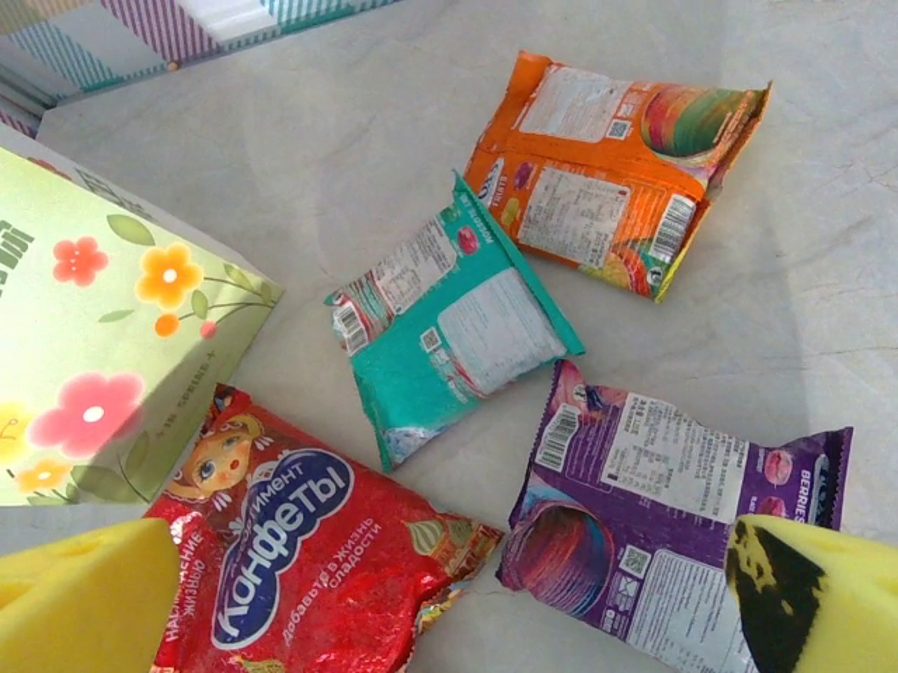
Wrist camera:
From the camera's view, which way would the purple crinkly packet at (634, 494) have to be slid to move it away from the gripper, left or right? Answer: right
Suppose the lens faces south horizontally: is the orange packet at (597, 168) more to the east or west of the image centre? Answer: west
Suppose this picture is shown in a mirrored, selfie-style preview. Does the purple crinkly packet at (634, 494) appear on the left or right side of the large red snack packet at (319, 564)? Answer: left
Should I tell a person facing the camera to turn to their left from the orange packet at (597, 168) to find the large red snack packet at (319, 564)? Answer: no
